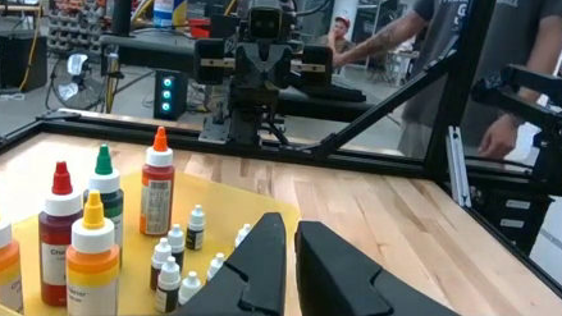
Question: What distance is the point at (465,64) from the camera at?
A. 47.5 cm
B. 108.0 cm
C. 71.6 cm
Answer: C. 71.6 cm

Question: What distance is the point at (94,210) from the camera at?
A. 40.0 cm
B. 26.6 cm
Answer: B. 26.6 cm

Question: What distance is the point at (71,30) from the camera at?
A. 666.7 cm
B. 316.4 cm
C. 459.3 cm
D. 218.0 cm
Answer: B. 316.4 cm

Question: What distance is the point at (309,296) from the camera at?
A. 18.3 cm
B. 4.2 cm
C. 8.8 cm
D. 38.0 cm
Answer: C. 8.8 cm

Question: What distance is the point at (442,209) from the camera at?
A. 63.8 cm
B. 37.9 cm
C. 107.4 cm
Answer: A. 63.8 cm

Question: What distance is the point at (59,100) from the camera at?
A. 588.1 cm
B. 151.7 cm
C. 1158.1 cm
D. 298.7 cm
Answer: D. 298.7 cm

